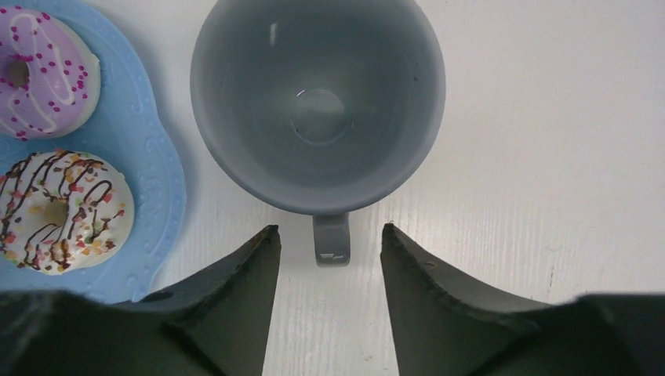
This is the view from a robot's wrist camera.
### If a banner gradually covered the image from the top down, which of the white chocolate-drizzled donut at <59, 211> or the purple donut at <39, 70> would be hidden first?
the purple donut

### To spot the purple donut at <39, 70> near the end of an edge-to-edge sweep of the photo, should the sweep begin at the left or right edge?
right

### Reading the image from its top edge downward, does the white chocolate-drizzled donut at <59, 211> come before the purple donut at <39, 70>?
no

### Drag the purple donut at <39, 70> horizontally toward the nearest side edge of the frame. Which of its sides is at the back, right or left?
right

